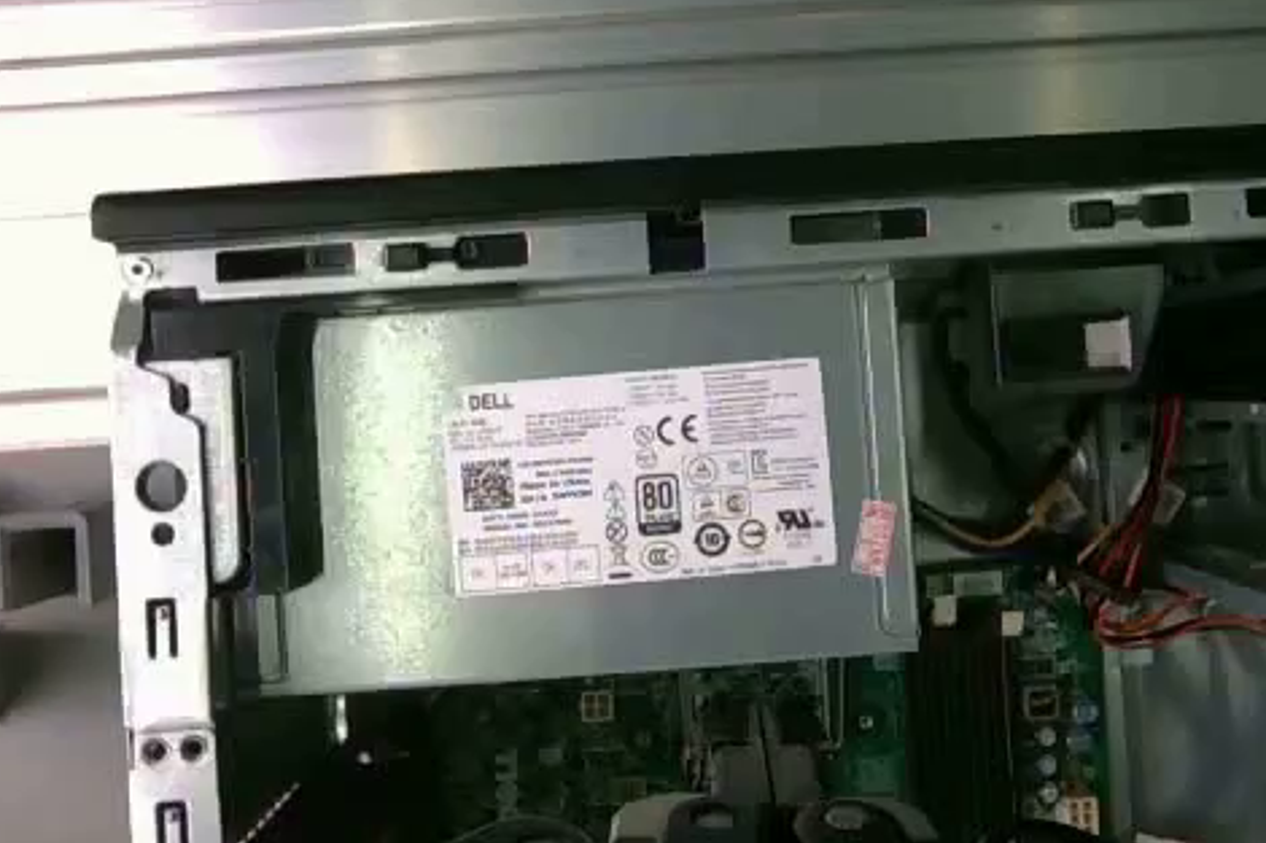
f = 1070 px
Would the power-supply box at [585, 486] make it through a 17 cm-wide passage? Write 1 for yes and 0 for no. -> 1
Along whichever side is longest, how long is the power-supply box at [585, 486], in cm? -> 11.7 cm.
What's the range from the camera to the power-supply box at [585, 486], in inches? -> 8.4 in.
